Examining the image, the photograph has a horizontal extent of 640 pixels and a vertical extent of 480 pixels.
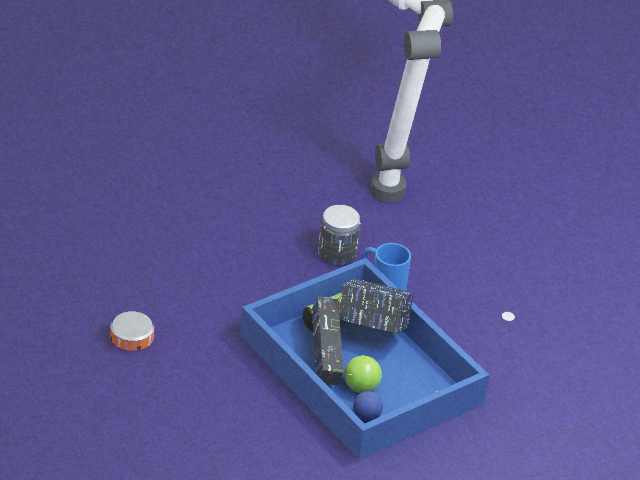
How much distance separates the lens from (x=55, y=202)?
4.81 m

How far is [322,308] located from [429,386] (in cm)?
25.7

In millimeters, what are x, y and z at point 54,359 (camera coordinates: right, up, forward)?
(-511, -230, 4435)

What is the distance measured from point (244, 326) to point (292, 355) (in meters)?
0.16

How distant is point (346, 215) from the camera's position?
468.5 cm

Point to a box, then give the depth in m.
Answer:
[327,340], 4.426 m

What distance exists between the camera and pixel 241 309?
180.78 inches

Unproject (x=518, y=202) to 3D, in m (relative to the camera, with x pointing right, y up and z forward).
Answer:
(0.425, 0.080, 4.933)

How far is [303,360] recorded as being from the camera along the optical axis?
14.717ft

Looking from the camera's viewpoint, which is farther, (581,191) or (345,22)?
(345,22)

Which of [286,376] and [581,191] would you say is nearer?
[286,376]

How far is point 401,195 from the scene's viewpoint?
4895mm

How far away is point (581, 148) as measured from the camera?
5.10 meters

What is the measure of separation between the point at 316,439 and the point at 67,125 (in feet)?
3.54

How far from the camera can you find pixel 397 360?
450.8 cm

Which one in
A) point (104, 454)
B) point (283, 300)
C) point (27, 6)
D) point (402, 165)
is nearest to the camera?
point (104, 454)

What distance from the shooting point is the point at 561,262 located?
4.79m

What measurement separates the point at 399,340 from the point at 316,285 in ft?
0.65
